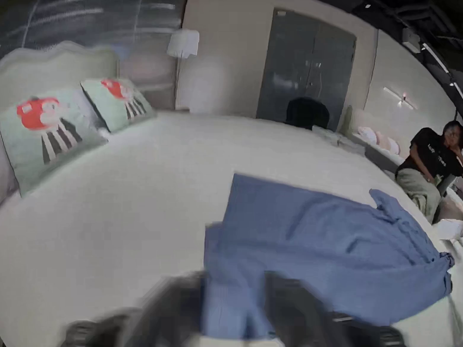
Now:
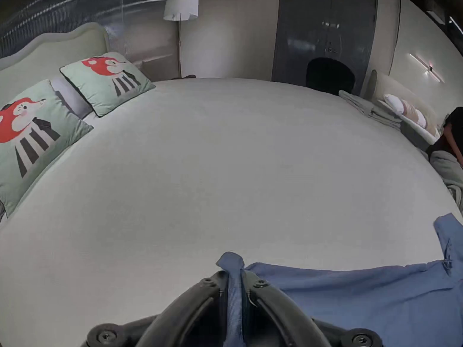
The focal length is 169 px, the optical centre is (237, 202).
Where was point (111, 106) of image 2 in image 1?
[121, 126]
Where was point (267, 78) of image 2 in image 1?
[252, 114]
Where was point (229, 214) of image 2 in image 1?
[223, 197]
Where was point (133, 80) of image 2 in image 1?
[140, 107]
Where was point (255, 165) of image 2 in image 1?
[239, 174]
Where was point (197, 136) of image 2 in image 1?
[199, 156]
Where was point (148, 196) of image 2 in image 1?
[169, 186]
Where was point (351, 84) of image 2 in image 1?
[326, 120]
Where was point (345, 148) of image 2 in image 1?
[305, 167]
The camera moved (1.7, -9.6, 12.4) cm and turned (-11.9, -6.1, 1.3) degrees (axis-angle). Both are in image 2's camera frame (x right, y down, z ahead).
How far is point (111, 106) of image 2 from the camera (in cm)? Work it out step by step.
Match in image 1: (121, 126)
Lens distortion: too large to triangulate
Depth by eye ≈ 52.1 cm
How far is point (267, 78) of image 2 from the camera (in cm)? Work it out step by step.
Match in image 1: (252, 114)
Lens distortion: too large to triangulate
Depth by eye ≈ 202.0 cm
